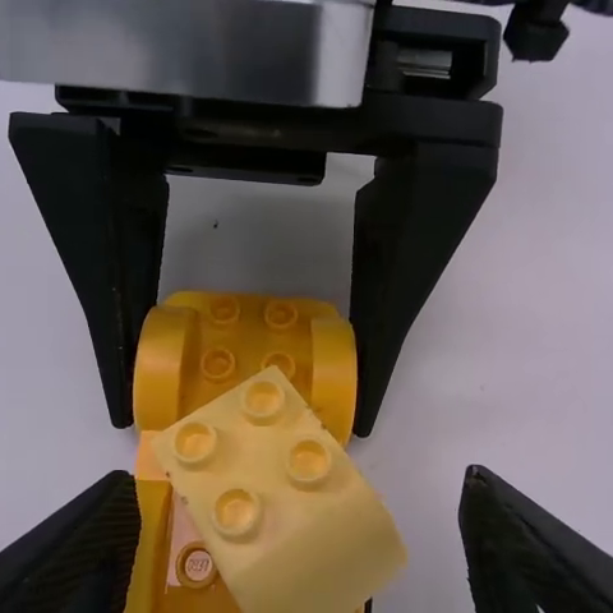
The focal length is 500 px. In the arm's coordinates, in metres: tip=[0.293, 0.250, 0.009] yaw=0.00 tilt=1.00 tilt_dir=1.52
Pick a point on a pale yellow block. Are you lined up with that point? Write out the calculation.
Pale yellow block: pixel (293, 517)
Going straight down, the gripper lands at: (297, 497)
Gap right in the picture ≈ 0.000 m
Gap up in the picture ≈ -0.004 m
Picture right, in the arm's axes = (cos(yaw), sin(yaw)) = (cos(0.00), sin(0.00)) = (1.000, 0.000)
Picture up, in the arm's axes = (-sin(yaw), cos(yaw)) = (0.000, 1.000)
Move = gap right × picture right + gap up × picture up = 0.000 × (1.000, 0.000) + (-0.004) × (0.000, 1.000) = (0.000, -0.004) m
Goal = tip + move = (0.293, 0.250) + (0.000, -0.004) = (0.293, 0.246) m
Distance to move = √(0.000² + (-0.004)²) = 0.004 m
Lined up (within 0.02 m)? 0.004 < 0.02, so yes
